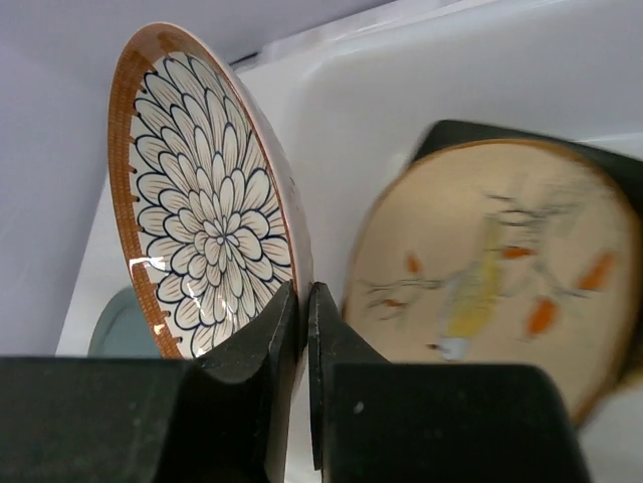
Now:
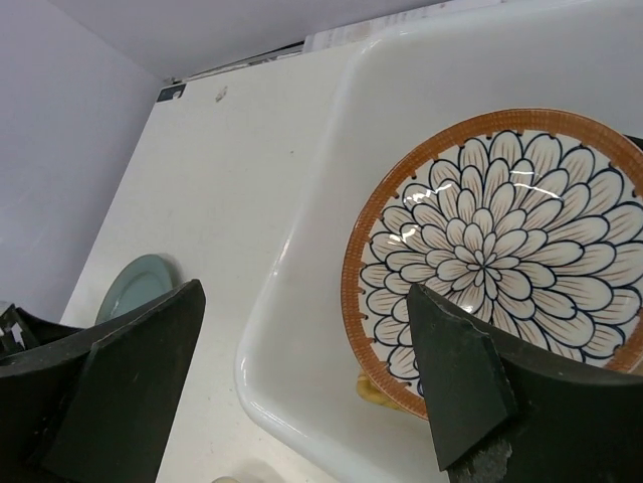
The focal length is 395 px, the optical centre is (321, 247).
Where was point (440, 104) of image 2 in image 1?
[391, 115]
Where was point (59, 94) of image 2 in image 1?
[21, 130]
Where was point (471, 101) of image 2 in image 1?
[420, 110]
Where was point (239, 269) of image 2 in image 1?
hidden
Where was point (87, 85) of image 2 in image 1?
[49, 117]
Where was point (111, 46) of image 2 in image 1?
[68, 75]
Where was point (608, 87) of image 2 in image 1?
[544, 88]
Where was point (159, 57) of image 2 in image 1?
hidden
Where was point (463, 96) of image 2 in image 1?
[411, 106]
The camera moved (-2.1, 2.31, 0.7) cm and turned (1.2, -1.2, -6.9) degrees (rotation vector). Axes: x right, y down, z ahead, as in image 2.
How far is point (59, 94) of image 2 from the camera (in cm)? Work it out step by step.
In image 1: (21, 130)
Lens distortion: small
Corrected for the turn = (21, 130) rotated by (-1.2, 1.2, 6.9) degrees = (51, 107)
Parallax in y = 107 - 94 = 13 px
Pixels from centre = 107 - 247 = -140 px
Depth = (focal length * move down - pixels from centre * move ahead) / parallax = (395 * 2.31 - (-140) * 0.7) / 13 = (912.45 - (-98)) / 13 = 1010.45 / 13 = 77.7 cm
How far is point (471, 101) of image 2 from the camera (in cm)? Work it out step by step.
In image 1: (420, 110)
Lens distortion: small
Corrected for the turn = (420, 110) rotated by (-1.2, 1.2, 6.9) degrees = (443, 132)
Parallax in y = 132 - 101 = 31 px
Pixels from centre = 132 - 247 = -115 px
Depth = (focal length * move down - pixels from centre * move ahead) / parallax = (395 * 2.31 - (-115) * 0.7) / 31 = (912.45 - (-80.5)) / 31 = 992.95 / 31 = 32.0 cm
